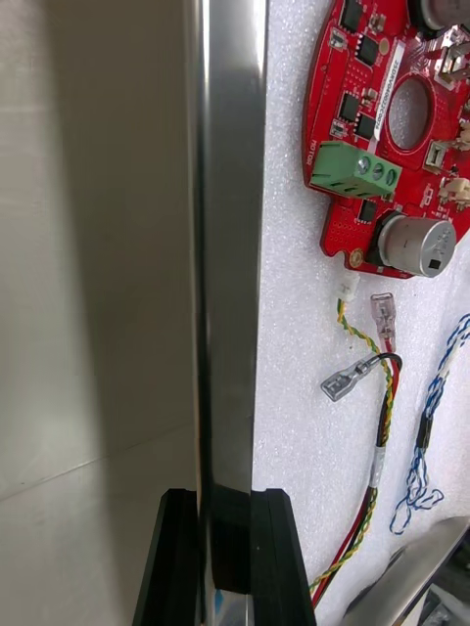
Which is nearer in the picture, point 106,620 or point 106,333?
point 106,333

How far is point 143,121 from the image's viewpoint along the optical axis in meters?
0.09

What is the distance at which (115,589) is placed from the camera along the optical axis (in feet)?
0.45

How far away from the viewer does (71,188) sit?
0.09 m

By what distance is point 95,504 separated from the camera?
11.9cm

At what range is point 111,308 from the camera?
0.10 meters

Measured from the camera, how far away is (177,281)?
11.3 centimetres

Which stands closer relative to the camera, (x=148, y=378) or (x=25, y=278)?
(x=25, y=278)

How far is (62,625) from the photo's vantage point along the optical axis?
127mm

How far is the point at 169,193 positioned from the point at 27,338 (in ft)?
0.17

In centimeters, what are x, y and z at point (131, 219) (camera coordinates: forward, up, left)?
(9.9, 2.4, 2.4)

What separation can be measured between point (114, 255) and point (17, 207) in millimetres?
25

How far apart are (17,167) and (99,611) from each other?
0.487ft

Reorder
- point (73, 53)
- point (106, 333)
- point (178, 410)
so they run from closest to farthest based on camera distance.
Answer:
point (73, 53)
point (106, 333)
point (178, 410)

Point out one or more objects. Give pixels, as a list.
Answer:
- shiny metal tray (230,245)
- round red circuit board (391,127)
- light table (292,333)

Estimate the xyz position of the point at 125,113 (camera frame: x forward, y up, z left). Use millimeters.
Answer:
(90, 47, 24)

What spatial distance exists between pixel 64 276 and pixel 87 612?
0.12 meters

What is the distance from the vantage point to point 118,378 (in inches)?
4.40
